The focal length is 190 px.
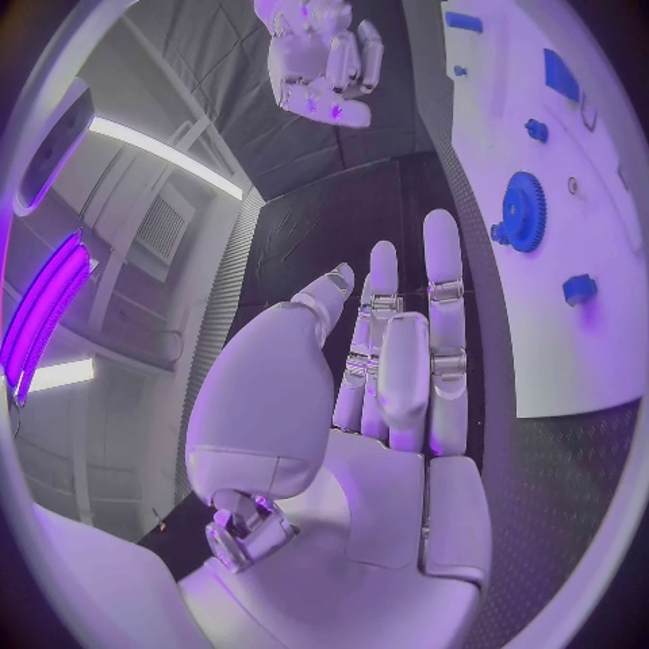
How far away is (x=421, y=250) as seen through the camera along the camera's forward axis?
2.111 feet

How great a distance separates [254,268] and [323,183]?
2.065 ft

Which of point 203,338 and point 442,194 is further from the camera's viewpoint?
point 203,338

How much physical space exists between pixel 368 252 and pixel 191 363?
5.056 feet

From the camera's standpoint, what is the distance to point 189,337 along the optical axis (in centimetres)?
140.8

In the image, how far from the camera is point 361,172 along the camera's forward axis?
93.1cm

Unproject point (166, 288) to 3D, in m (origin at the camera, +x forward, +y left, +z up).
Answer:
(1.409, 1.614, 0.295)

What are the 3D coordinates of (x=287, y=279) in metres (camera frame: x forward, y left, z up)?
(0.929, 0.208, 0.192)

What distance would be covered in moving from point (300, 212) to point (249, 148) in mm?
565

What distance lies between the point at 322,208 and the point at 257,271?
1.634 feet

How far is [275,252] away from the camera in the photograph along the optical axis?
104.7cm

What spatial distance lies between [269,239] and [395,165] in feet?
2.802

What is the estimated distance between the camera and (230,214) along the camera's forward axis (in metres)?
1.718

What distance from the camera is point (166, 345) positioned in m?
1.354

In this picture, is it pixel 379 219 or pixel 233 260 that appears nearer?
pixel 379 219

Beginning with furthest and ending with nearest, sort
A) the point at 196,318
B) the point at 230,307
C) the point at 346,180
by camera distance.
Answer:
the point at 196,318
the point at 230,307
the point at 346,180

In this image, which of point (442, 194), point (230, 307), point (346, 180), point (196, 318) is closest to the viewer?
point (442, 194)

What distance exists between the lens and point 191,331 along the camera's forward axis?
142.5 cm

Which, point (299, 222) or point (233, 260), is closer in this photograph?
point (299, 222)

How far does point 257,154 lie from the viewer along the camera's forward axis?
1004 mm

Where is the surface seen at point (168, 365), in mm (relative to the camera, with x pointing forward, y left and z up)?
(1331, 1508, -309)

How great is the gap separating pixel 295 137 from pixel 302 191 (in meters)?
0.303

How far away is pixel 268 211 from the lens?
1250 mm
